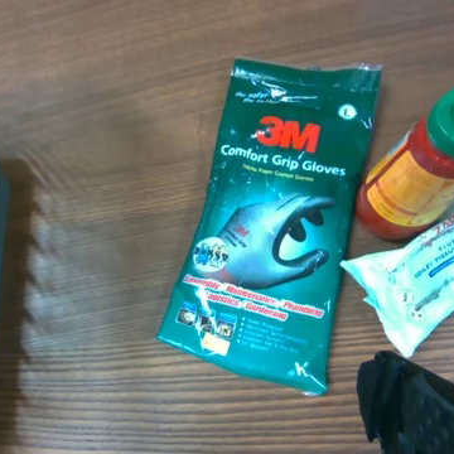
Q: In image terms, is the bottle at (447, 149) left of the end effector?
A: No
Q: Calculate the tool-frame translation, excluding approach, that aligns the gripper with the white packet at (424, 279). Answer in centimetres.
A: Right by 19cm and down by 10cm
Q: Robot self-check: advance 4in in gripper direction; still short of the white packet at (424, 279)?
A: Yes
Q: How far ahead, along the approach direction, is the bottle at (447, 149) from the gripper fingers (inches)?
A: Approx. 6in
